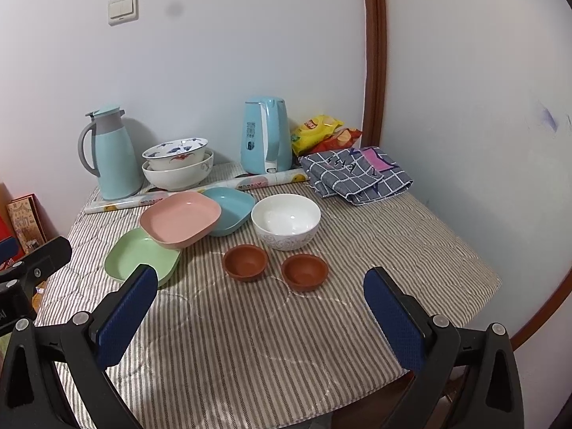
Input: To tow the teal thermos jug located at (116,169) further from the centre of the photo, which side of it should the rope be tied to, left or right?
Output: Left
Input: For someone being photographed and looking back at this camera, is the teal thermos jug on their left or right?
Output: Right
Input: Starting from the centre of the picture, which direction leads toward the pink square plate located at (177,221), left or right?
Output: Left
